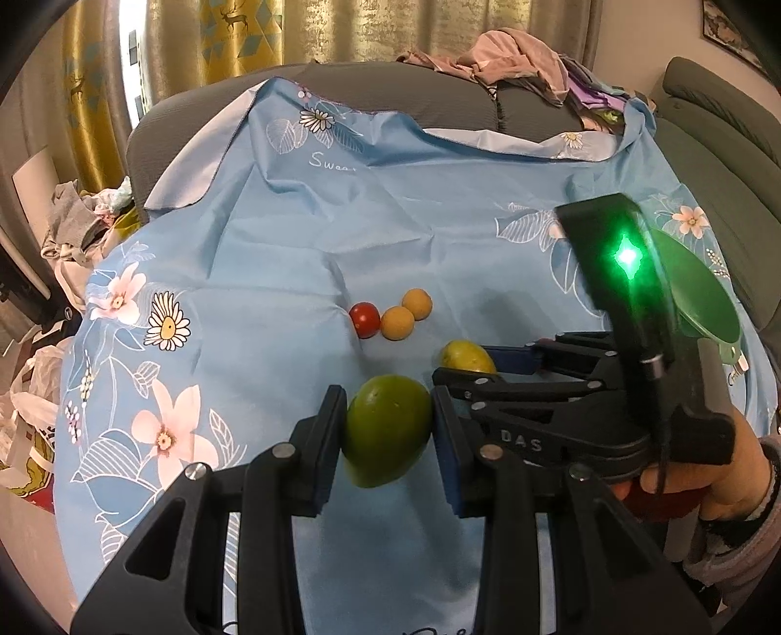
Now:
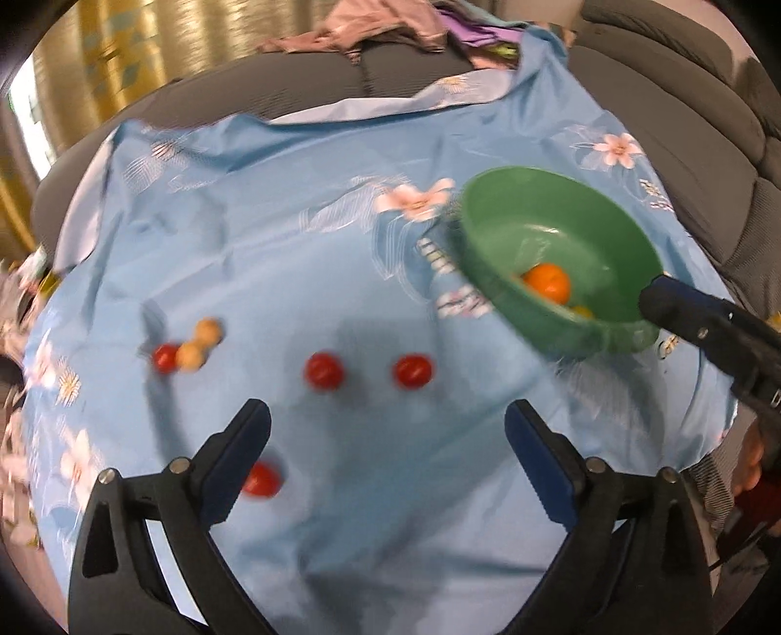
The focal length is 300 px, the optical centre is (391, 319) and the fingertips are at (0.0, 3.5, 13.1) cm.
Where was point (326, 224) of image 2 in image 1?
[514, 236]
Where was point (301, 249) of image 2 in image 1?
[490, 251]
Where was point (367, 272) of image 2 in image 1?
[549, 284]
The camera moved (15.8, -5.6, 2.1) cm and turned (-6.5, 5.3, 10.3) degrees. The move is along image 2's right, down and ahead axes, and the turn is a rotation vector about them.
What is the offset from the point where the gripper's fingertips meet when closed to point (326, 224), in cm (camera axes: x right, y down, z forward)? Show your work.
Same point in image 1: (514, 236)
Lens distortion: too large to triangulate
Depth ≈ 29.8 cm
Right of the camera ≈ -6.9 cm
Down from the camera ≈ -9.9 cm
Offset = (right, down, depth) − fingertips = (-6.9, -9.9, 29.8) − (0.0, 3.5, 13.1) = (-6.9, -13.4, 16.7) cm
Between the fingers? no
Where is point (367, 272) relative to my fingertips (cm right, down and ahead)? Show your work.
Same point in image 1: (549, 284)
Lens distortion: too large to triangulate
Depth ≈ 28.5 cm
Right of the camera = (x − centre x) × depth / focal length = (367 − 391) × 28.5 / 300 = -2.3 cm
Down from the camera = (y − centre y) × depth / focal length = (272 − 319) × 28.5 / 300 = -4.5 cm
Offset = (right, down, depth) − fingertips = (-2.3, -4.5, 28.5) − (0.0, 3.5, 13.1) = (-2.3, -8.0, 15.4) cm
Between the fingers? no
